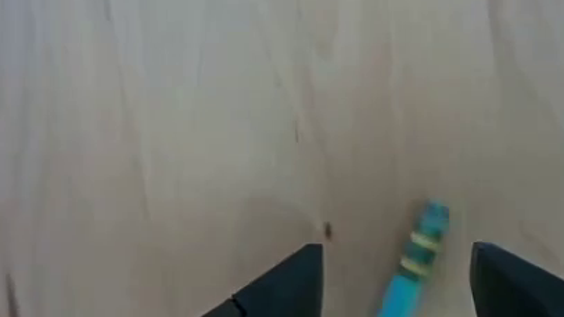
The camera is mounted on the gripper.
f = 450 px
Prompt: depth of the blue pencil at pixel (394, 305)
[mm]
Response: 110 mm from the camera.

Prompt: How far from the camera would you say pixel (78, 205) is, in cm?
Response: Somewhere near 12.6 cm.

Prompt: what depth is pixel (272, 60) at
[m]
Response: Close to 0.121 m.

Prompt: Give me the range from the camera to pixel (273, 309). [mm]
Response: About 71 mm from the camera.

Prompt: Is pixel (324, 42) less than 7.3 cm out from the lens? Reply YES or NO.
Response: NO.

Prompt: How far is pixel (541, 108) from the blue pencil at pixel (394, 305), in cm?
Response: ~6.5 cm

